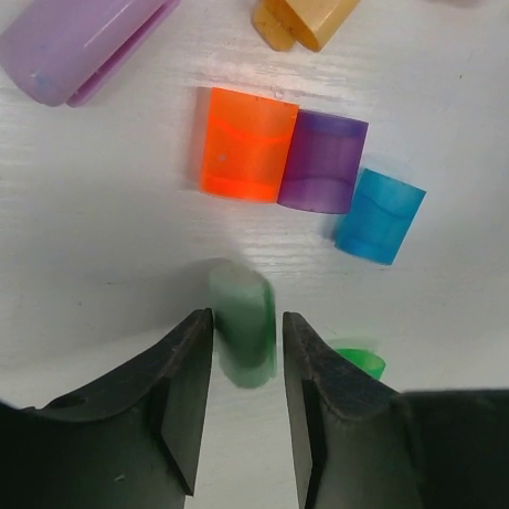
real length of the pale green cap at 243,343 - 4.6 cm
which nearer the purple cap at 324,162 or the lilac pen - the lilac pen
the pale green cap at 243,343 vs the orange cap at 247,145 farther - the pale green cap
